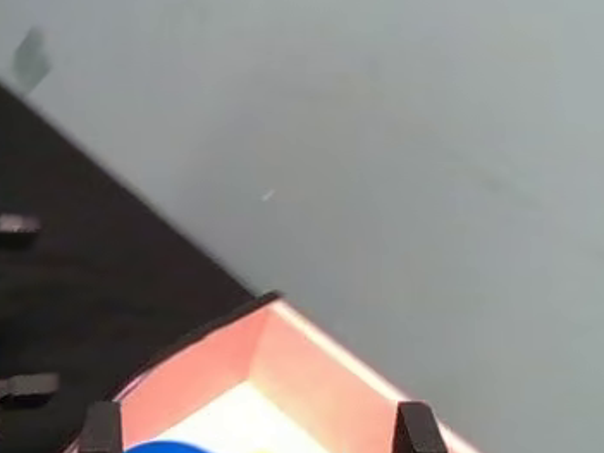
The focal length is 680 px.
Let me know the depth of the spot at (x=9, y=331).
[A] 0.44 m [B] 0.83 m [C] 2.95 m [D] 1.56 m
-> A
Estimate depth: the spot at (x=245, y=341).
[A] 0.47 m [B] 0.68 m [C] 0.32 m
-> C
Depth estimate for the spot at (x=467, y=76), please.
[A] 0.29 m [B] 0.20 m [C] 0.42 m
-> C
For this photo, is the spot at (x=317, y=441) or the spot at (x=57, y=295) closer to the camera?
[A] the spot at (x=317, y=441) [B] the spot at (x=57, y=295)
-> A
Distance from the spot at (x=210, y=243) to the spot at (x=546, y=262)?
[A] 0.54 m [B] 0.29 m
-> B
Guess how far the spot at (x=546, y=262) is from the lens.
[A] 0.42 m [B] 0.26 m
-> A
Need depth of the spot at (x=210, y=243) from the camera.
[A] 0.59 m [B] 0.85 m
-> A
